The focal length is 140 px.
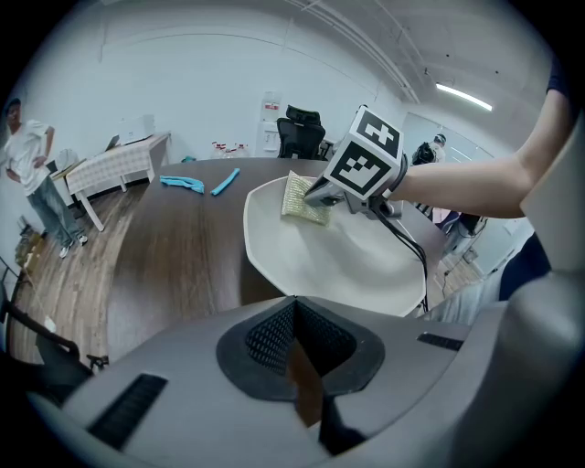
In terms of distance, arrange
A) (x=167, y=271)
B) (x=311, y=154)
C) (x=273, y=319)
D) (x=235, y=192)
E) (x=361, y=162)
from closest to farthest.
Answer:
(x=273, y=319) < (x=361, y=162) < (x=167, y=271) < (x=235, y=192) < (x=311, y=154)

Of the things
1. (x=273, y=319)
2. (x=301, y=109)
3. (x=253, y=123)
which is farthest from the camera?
(x=253, y=123)

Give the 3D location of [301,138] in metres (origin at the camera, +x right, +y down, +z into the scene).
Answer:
(0.090, -1.052, 1.406)

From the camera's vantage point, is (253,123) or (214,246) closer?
(214,246)

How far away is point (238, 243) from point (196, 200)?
0.189 meters

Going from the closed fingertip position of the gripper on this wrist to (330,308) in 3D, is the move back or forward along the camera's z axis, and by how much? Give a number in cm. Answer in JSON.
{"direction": "back", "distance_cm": 2.7}

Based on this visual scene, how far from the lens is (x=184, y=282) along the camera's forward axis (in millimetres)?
172

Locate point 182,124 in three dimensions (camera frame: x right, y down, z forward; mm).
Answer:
(-1657, -1588, 1424)

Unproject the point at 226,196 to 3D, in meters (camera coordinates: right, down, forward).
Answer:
(-0.181, -0.091, 0.347)

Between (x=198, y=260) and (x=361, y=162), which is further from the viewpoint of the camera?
(x=198, y=260)

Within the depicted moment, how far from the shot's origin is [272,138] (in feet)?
6.826

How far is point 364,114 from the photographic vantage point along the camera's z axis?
12.2 cm

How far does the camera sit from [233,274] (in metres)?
0.204

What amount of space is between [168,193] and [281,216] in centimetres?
34.4

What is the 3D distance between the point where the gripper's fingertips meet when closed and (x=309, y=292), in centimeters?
10.2

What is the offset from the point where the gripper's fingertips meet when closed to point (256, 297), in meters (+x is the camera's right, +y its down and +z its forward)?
(-0.062, 0.044, 0.077)

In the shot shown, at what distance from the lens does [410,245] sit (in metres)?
0.221

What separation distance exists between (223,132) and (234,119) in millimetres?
279

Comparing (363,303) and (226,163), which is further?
(226,163)

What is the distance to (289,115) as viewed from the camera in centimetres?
121.2

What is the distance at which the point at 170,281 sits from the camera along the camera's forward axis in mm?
166

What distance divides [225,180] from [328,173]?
36.1 centimetres

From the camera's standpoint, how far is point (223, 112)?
1.609 m

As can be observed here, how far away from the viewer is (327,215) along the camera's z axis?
31.4 centimetres

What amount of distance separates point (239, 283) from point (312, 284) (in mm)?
115

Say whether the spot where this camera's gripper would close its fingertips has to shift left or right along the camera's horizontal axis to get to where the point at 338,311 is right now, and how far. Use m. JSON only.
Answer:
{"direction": "right", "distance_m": 0.021}

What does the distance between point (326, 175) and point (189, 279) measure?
25.3cm
